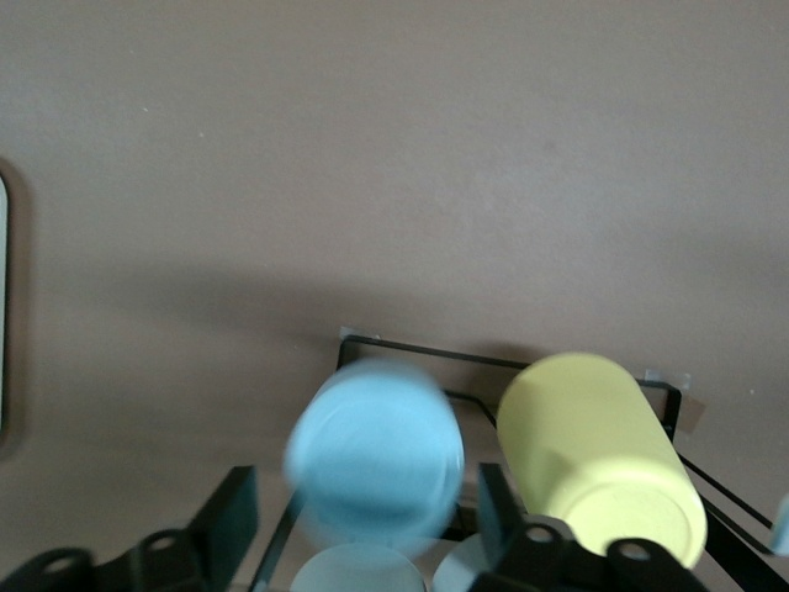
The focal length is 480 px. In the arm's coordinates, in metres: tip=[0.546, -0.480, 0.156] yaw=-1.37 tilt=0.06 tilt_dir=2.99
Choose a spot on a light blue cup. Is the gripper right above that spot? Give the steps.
Light blue cup: at (374, 455)
Spot straight below the gripper: (373, 449)
Error right in the image ~ 0.000 m
Error up in the image ~ -0.002 m
Image right, in the arm's axes = (cos(yaw), sin(yaw)) = (cos(-1.37), sin(-1.37)) = (0.199, -0.980)
Image up, in the arm's axes = (-sin(yaw), cos(yaw)) = (0.980, 0.199)
Move = error right * image right + error up * image up = 0.000 * (0.199, -0.980) + (-0.002) * (0.980, 0.199) = (-0.002, 0.000) m
Goal = tip + move = (0.546, -0.480) + (-0.002, 0.000) = (0.544, -0.480) m
Length of the move = sqrt((-0.002)**2 + 0.000**2) = 0.002 m
Lined up (within 0.02 m)? 0.002 < 0.02, so yes
